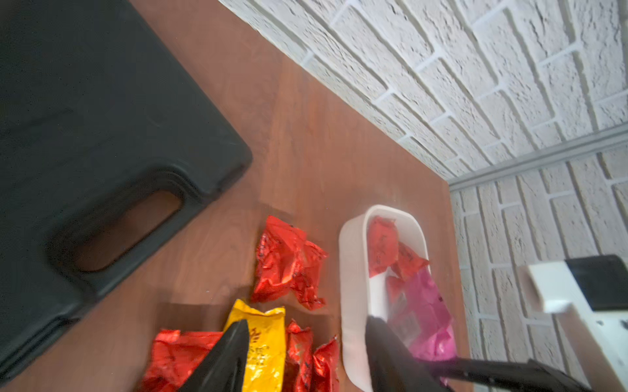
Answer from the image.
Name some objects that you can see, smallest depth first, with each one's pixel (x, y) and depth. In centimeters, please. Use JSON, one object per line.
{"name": "red candy wrapper", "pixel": [175, 355], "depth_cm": 17.4}
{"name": "yellow candy wrapper", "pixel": [264, 371], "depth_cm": 20.4}
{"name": "red candy wrapper", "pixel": [298, 370], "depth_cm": 22.4}
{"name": "red candy wrapper", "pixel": [326, 357], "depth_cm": 25.2}
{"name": "red candy wrapper", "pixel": [287, 261], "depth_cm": 25.8}
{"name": "white plastic container", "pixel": [361, 296], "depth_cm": 28.5}
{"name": "red candy wrapper", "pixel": [382, 234], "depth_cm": 35.6}
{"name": "red candy wrapper", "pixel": [409, 263], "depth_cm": 36.9}

